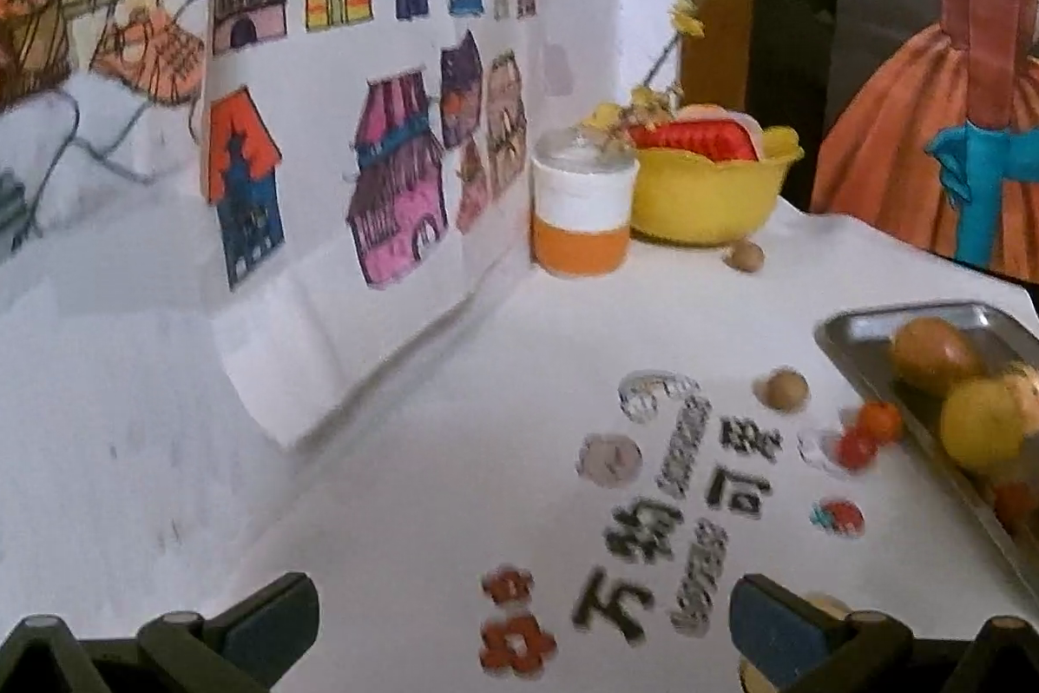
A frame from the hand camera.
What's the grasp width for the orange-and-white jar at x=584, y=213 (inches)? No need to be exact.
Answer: around 3 in
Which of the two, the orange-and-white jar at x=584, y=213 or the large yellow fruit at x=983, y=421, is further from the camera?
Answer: the orange-and-white jar
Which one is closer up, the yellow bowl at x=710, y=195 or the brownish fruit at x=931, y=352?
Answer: the brownish fruit
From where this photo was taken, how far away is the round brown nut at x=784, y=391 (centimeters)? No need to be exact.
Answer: around 36 cm
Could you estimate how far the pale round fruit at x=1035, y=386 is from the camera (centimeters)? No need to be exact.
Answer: around 32 cm
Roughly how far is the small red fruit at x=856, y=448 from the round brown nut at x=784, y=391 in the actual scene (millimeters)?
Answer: around 59 mm
